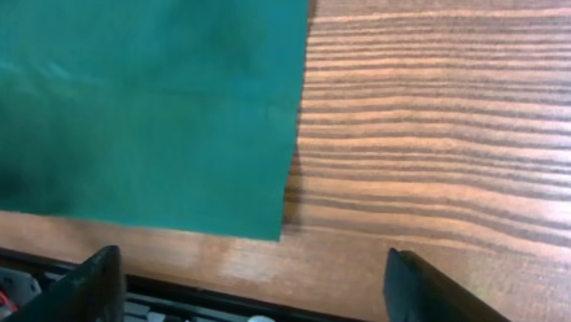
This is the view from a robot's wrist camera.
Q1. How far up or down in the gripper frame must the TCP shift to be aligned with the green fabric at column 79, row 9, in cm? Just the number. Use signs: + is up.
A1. +1.5

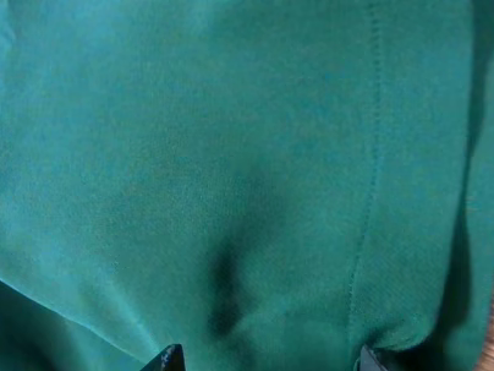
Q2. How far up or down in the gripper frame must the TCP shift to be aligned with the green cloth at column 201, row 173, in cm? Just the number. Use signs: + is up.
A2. +3.6

